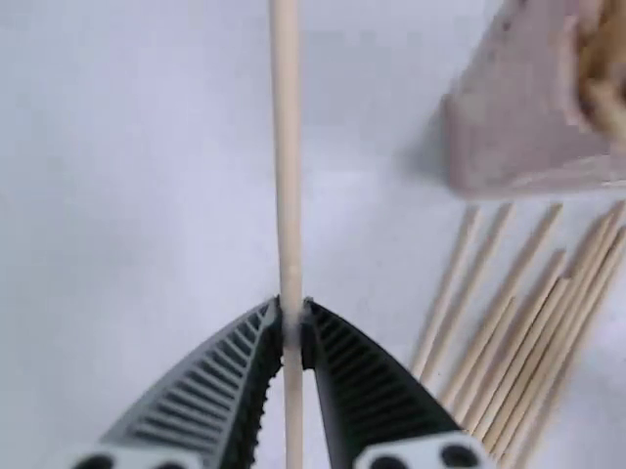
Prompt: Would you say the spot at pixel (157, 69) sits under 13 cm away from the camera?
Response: no

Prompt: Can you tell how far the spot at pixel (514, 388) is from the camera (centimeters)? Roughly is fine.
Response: 26 cm

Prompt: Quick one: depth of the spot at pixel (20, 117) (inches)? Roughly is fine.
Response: 12 in

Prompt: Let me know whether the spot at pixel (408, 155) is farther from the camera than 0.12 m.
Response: yes

